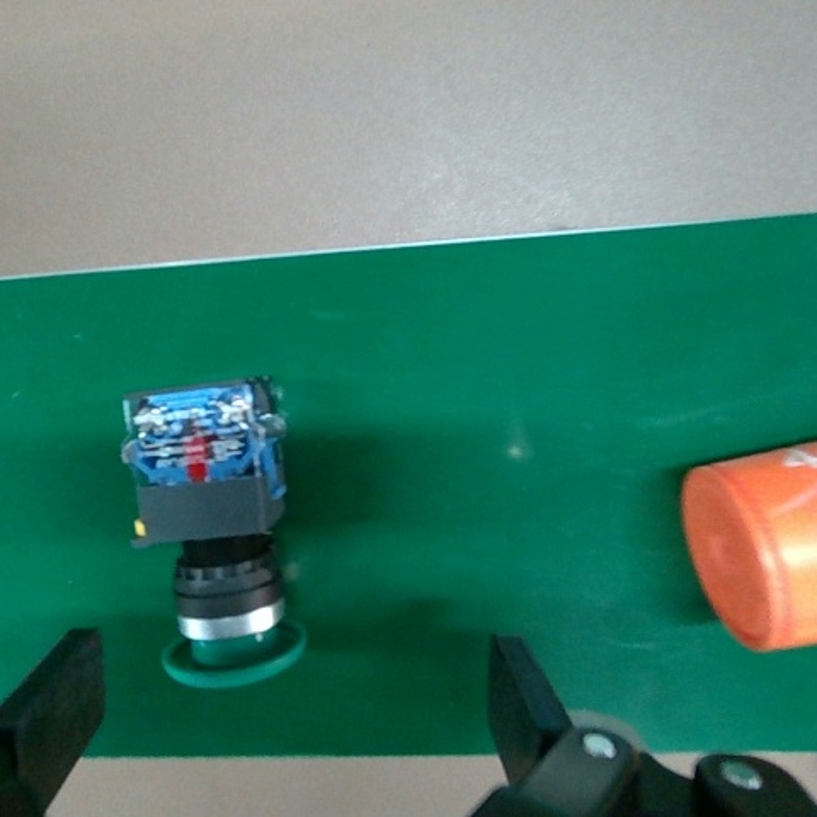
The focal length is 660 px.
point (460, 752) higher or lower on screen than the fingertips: lower
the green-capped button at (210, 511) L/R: left
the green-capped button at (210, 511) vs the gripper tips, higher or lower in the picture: higher
